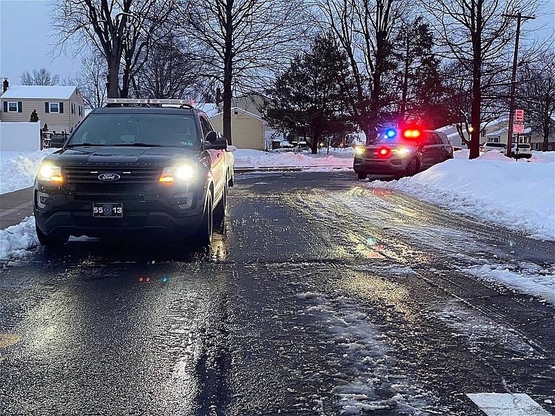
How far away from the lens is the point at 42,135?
35125 millimetres

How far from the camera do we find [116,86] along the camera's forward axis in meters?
33.1

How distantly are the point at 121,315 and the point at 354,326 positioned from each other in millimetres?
1892

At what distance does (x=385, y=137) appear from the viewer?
60.7ft

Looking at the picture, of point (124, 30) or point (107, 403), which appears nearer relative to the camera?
point (107, 403)

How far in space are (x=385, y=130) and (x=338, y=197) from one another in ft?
20.9

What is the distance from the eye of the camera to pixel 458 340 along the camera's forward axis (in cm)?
417

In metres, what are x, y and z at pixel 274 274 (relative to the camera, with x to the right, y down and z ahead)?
(-0.03, 0.71, 6.05)

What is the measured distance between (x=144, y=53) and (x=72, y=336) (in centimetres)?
5469

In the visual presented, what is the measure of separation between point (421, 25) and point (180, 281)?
28.4 m

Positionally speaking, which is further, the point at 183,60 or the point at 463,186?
the point at 183,60

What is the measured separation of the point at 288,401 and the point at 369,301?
6.77 feet

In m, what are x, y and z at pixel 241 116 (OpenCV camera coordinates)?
(-3.77, -9.45, 59.16)

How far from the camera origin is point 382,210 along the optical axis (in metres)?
11.2

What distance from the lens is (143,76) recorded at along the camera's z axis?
58938 mm

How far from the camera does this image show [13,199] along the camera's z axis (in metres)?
11.7

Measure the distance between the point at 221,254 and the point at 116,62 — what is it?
28918 mm

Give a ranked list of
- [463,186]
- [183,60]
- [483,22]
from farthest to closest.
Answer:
[183,60], [483,22], [463,186]

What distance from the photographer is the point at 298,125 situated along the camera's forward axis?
4747 centimetres

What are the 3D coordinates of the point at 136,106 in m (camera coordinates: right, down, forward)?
(-2.27, -1.63, 9.18)

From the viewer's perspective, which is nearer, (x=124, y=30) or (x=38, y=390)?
(x=38, y=390)

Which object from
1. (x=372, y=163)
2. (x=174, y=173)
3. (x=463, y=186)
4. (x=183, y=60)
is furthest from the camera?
(x=183, y=60)

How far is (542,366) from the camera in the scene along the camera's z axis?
3.69 m
